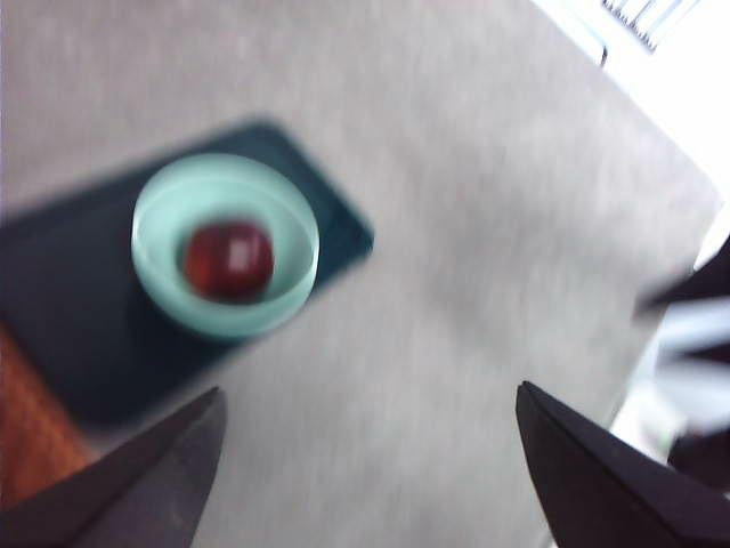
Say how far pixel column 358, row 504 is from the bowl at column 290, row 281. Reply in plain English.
Somewhere around 6.4 inches.
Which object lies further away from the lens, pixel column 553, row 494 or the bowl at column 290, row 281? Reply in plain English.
That would be the bowl at column 290, row 281.
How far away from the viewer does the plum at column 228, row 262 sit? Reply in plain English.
Maybe 14.0 inches.
